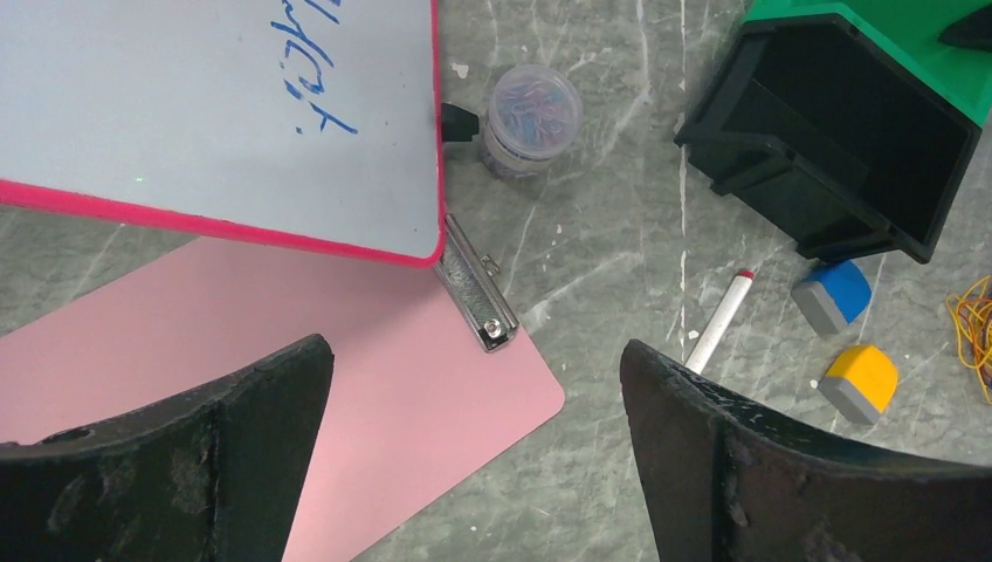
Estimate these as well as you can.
How far in front of the tool tip does the whiteboard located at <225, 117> sit along the gripper's pointing direction, ignoring sideways offset? Tell me briefly.
=> Roughly 8.3 centimeters ahead of the tips.
What's the lateral misalignment of the white marker relative to the jaws? Tell me briefly.
=> From here, 19.4 centimeters right.
The pink clipboard located at <435, 403>, left or right of the fingertips, and how much? Tell me briefly.
=> Best guess: 3.3 centimeters left.
